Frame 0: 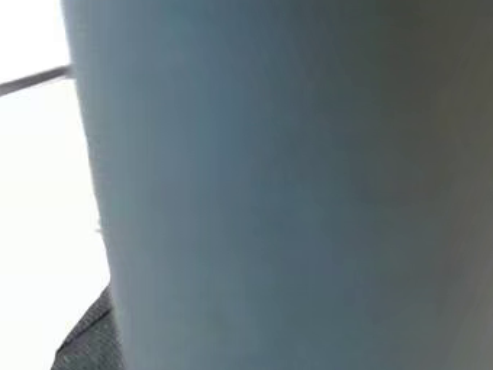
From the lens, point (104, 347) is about 7.6cm away.
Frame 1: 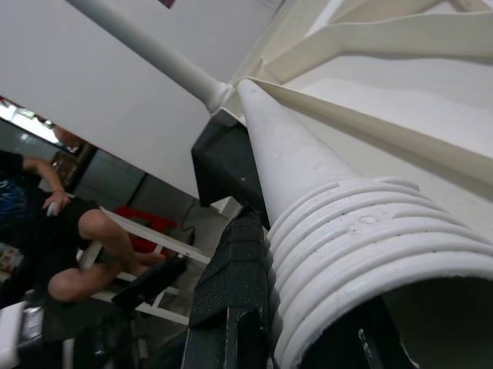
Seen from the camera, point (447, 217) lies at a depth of 7.2cm.
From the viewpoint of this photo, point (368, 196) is 6.8cm away.
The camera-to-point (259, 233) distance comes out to 7.8cm.
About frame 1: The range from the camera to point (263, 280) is 6.5cm.
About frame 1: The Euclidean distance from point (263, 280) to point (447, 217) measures 4.6cm.
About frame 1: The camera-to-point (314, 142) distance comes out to 11.9cm.
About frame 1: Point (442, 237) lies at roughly 6.7cm from the camera.
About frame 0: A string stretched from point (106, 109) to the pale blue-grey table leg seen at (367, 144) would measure 2.3cm.
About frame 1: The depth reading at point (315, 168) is 10.0cm.
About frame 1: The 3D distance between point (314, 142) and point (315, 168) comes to 2.3cm.
